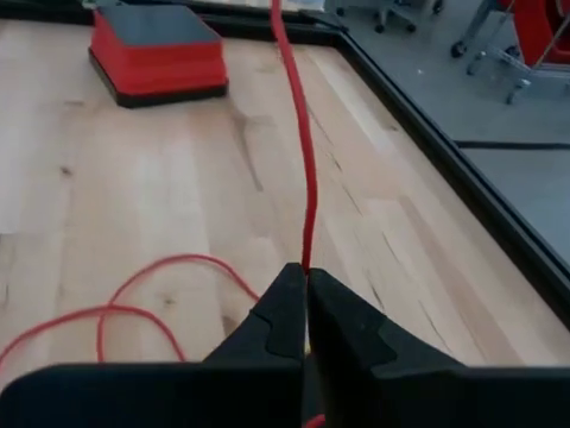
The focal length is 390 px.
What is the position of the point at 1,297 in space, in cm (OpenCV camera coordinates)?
(-14.9, 4.4, 19.5)

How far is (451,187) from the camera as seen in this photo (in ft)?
1.167

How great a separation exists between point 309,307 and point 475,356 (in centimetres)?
18.9

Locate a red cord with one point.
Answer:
(309, 178)

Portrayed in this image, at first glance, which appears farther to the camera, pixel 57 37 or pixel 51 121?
pixel 57 37

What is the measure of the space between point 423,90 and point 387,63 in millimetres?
375

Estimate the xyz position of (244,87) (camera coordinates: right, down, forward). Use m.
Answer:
(-0.045, -0.136, 0.413)

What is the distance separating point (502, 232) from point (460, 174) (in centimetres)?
6.5

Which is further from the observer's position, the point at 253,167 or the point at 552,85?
the point at 552,85

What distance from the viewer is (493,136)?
2.160 metres

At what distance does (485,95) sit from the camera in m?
2.563

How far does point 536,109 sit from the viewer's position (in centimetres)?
256.5

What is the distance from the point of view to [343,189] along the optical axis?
1.054ft

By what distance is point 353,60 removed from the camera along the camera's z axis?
1.689ft

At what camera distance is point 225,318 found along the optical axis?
0.215 meters

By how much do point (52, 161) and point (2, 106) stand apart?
8.6 centimetres

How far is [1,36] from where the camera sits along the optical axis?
0.385 meters

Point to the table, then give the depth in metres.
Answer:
[126, 312], 0.205 metres
